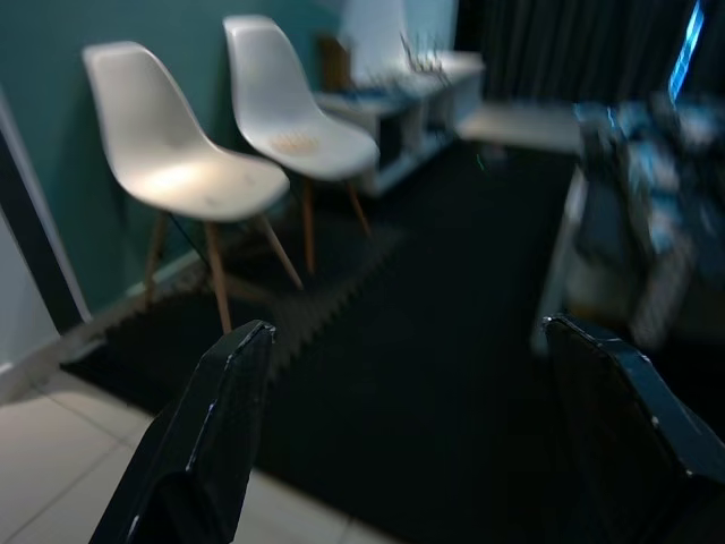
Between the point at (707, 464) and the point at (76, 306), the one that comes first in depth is the point at (707, 464).
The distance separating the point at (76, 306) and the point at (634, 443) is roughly 145.9 cm.
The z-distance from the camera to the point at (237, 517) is 8.1 cm.
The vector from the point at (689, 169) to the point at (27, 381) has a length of 165.4 cm.
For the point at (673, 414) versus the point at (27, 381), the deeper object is the point at (27, 381).
